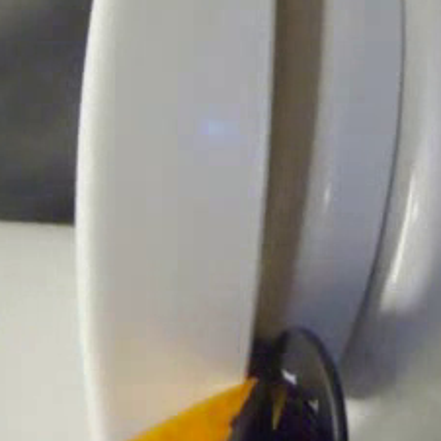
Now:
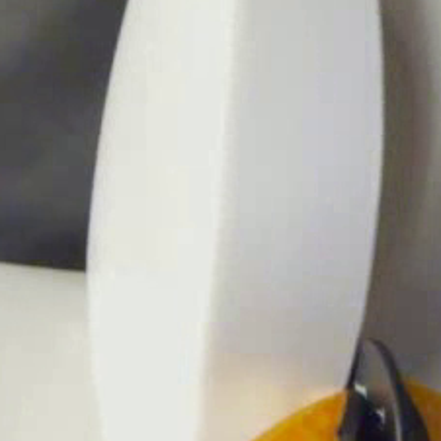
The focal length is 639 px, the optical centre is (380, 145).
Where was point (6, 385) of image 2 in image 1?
[14, 342]
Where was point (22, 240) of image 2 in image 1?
[52, 200]
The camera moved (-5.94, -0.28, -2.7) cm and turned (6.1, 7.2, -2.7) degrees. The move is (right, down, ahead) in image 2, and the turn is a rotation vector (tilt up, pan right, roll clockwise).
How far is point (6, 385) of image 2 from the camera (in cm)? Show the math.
Match in image 1: (14, 342)
Lens distortion: too large to triangulate
Depth ≈ 36.3 cm
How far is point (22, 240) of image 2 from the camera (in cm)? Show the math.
Match in image 1: (52, 200)
Lens distortion: too large to triangulate
Depth ≈ 61.7 cm
